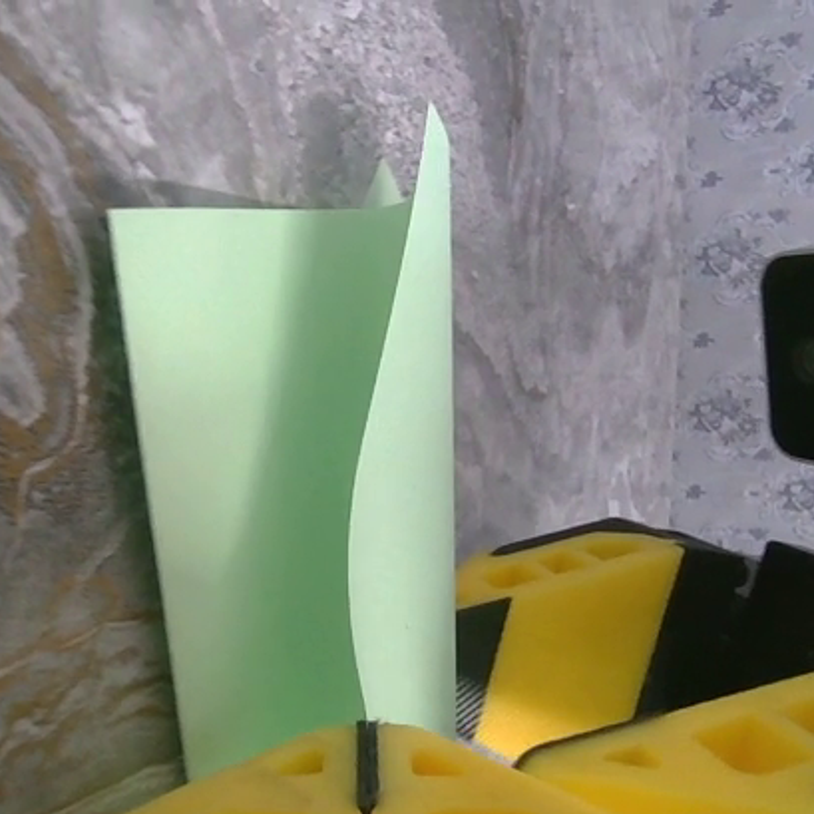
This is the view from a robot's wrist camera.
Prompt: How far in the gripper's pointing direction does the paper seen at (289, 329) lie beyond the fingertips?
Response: 3 centimeters

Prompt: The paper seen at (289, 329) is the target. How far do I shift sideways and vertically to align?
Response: left: 1 centimeter and up: 5 centimeters

